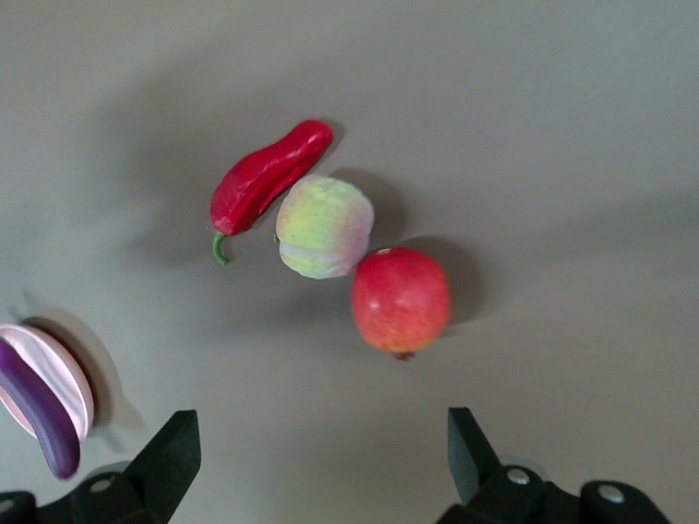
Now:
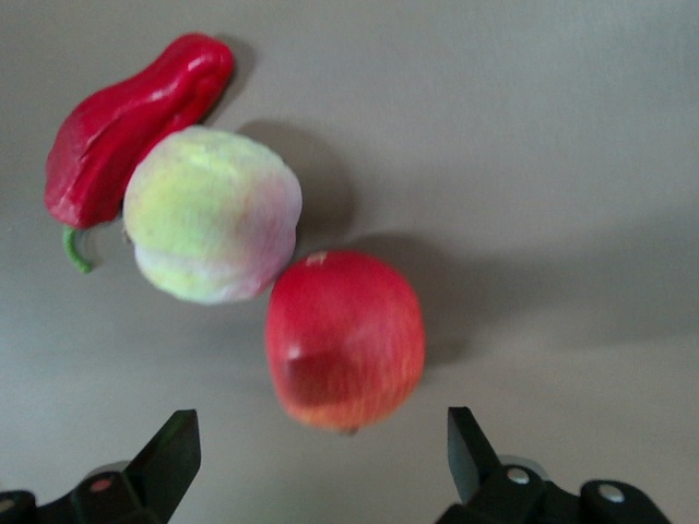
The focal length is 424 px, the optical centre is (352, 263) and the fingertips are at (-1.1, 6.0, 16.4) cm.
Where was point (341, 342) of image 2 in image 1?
[399, 298]
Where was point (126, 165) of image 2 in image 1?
[264, 196]
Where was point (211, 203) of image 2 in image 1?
[328, 220]
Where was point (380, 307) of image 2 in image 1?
[422, 278]
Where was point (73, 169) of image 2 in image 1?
[235, 199]
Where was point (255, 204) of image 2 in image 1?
[351, 220]
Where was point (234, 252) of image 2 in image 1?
[339, 247]
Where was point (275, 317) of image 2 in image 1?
[361, 284]
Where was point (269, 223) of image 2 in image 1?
[357, 230]
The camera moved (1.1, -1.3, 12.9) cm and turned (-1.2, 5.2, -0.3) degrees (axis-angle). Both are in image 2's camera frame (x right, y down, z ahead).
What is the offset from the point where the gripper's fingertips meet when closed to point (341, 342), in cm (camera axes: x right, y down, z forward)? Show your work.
Same point in image 1: (399, 298)
Lens distortion: small
With the camera's turn undone = (399, 298) rotated by (1.2, -5.2, 0.3) degrees = (360, 289)
Parallax in y = 289 - 342 = -53 px
Pixels from centre = 289 - 263 = 26 px
Depth = (focal length * move down - pixels from centre * move ahead) / parallax = (424 * (-1.3) - 26 * 12.9) / (-53) = (-551.2 - 335.4) / (-53) = -886.6 / (-53) = 16.7 cm
Right of the camera = (x - centre x) * depth / focal length = (341 - 352) * 16.7 / 424 = -0.4 cm
Down from the camera = (y - centre y) * depth / focal length = (342 - 263) * 16.7 / 424 = 3.1 cm
From the fingertips = (right, down, depth) - fingertips = (-0.4, 3.1, 16.7) - (-1.1, 6.0, 16.4) = (0.7, -2.9, 0.3) cm
Between the fingers? no
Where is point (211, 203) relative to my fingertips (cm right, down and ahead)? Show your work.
Same point in image 1: (328, 220)
Lens distortion: small
With the camera's turn undone = (328, 220) rotated by (1.2, -5.2, 0.3) degrees = (289, 210)
Parallax in x = 289 - 211 = 78 px
Pixels from centre = 289 - 352 = -63 px
Depth = (focal length * move right - pixels from centre * move ahead) / parallax = (424 * 1.1 - (-63) * 12.9) / 78 = (466.4 - (-812.7)) / 78 = 1279.1 / 78 = 16.4 cm
Right of the camera = (x - centre x) * depth / focal length = (211 - 352) * 16.4 / 424 = -5.5 cm
Down from the camera = (y - centre y) * depth / focal length = (203 - 263) * 16.4 / 424 = -2.3 cm
From the fingertips = (right, down, depth) - fingertips = (-5.5, -2.3, 16.4) - (-1.1, 6.0, 16.4) = (-4.4, -8.3, 0.0) cm
Between the fingers? no
